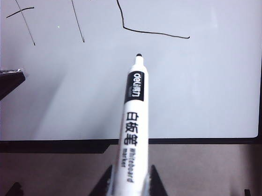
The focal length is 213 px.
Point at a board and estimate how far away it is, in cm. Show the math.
Position in the image: (197, 92)
Edges: (4, 57), (261, 57)
Size in pixels = 261 - 4 = 257 px
Actual size ~ 45.4 cm
Depth = focal length * actual size / size in pixels = 213 * 45.4 / 257 = 37.6 cm
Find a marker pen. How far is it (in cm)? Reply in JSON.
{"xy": [133, 129], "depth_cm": 10.4}
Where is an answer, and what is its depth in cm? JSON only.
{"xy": [145, 8], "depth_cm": 31.1}
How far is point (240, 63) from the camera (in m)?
0.33
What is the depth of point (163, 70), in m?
0.36
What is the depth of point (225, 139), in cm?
42.4
